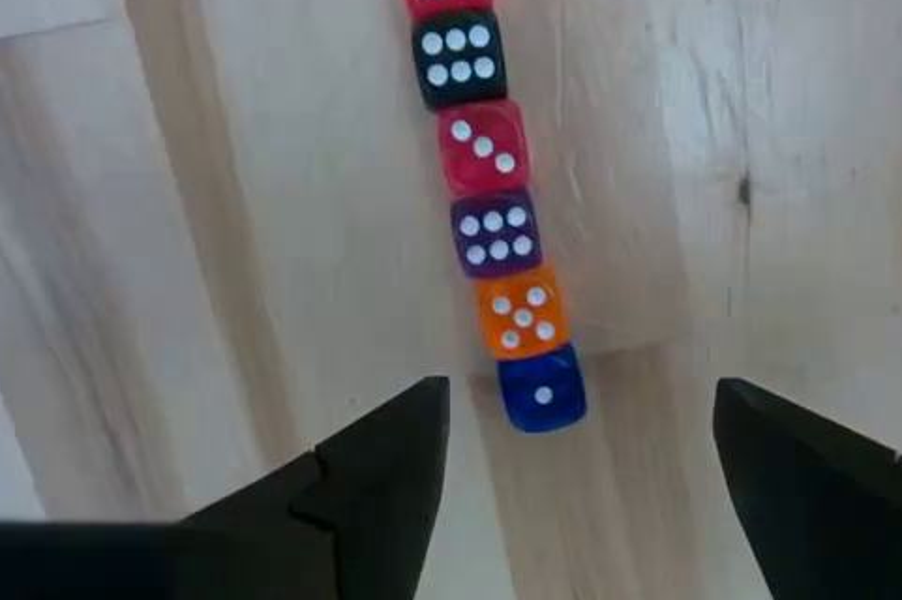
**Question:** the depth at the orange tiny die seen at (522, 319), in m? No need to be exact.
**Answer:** Close to 0.10 m.

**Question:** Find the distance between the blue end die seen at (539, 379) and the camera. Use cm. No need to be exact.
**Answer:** 10 cm or so.

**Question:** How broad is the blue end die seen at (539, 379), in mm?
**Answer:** The blue end die seen at (539, 379): about 13 mm.

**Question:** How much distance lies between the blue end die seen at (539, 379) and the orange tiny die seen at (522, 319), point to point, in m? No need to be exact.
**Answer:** I get 0.01 m.

